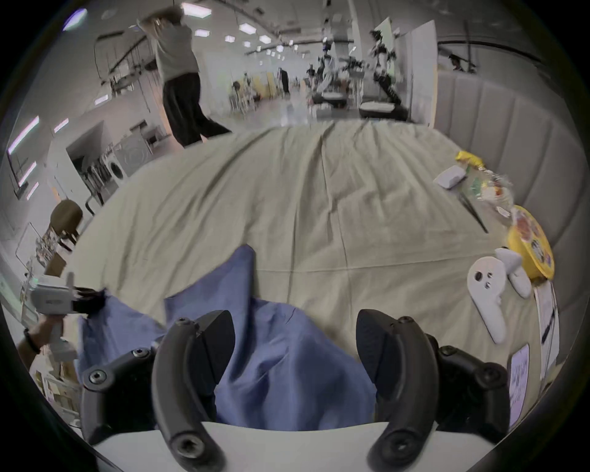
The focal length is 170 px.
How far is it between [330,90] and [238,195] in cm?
395.2

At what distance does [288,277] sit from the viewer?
0.231 m

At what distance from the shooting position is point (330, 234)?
26.7 cm

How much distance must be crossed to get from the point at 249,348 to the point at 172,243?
0.878 feet

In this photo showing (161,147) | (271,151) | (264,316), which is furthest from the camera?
(161,147)

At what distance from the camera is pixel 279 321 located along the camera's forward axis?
0.187 metres

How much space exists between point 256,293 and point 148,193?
660mm

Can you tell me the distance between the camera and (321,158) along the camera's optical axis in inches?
17.04

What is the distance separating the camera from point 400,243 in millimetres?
237

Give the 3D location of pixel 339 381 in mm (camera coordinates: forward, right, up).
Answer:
(133, 45, -147)

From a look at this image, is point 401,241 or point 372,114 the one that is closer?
point 401,241

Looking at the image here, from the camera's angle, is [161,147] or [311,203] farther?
[161,147]

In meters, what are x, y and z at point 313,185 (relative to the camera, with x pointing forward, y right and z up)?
(0.356, 0.039, 0.107)

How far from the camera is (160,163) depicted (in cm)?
78.8

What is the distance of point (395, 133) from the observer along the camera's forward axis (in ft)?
1.753

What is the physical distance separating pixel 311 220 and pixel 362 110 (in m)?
2.611

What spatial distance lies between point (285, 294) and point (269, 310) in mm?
30

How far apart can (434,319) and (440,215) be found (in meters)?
0.203

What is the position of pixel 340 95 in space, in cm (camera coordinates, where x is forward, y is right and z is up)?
(269.7, 91.7, 283.2)

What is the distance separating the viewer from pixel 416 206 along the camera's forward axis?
28.0cm

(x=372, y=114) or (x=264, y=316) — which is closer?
(x=264, y=316)

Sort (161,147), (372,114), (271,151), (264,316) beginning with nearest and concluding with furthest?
(264,316)
(271,151)
(372,114)
(161,147)

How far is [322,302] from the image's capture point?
20.2 cm
